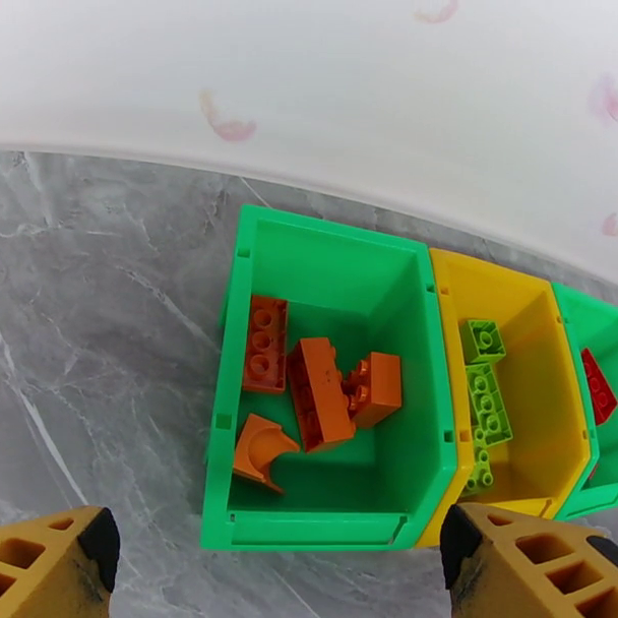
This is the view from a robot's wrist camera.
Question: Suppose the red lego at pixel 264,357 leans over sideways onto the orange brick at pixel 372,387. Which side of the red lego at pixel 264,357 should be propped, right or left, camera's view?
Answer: Right

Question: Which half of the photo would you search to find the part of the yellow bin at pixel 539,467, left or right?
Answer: Right

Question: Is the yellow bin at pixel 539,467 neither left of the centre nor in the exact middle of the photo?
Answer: Yes

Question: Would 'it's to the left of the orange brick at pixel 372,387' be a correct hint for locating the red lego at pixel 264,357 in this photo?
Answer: Yes

